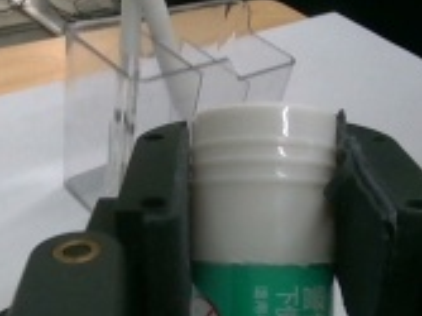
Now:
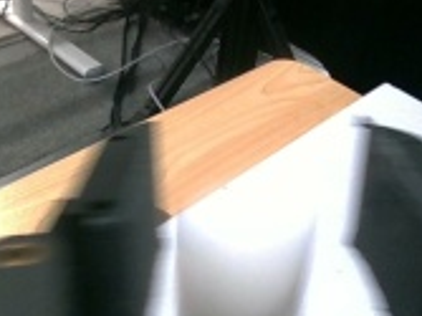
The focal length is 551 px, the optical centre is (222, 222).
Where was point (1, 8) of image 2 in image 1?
[19, 0]
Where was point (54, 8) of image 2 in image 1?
[66, 5]
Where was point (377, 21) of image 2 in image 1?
hidden
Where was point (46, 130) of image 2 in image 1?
hidden
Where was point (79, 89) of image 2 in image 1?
hidden
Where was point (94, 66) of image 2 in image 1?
hidden
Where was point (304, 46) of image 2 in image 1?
hidden
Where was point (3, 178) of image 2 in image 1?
hidden
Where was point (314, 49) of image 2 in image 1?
hidden
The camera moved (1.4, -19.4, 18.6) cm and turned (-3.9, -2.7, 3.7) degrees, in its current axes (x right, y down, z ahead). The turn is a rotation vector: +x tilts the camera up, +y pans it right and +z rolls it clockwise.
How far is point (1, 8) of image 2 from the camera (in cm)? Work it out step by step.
Match in image 1: (19, 0)
Lens distortion: small
Corrected for the turn = (19, 0) rotated by (3.9, 2.7, -3.7) degrees = (27, -28)
Shift in y = -28 - 8 = -36 px
Pixels from centre = -28 - 222 = -250 px
Depth = (focal length * move down - pixels from centre * move ahead) / shift = (551 * (-19.4) - (-250) * 18.6) / (-36) = (-10689.4 - (-4650)) / (-36) = -6039.4 / (-36) = 167.8 cm
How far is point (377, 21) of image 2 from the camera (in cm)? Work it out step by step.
Match in image 1: hidden, so can't triangulate
Depth ≈ 108.1 cm
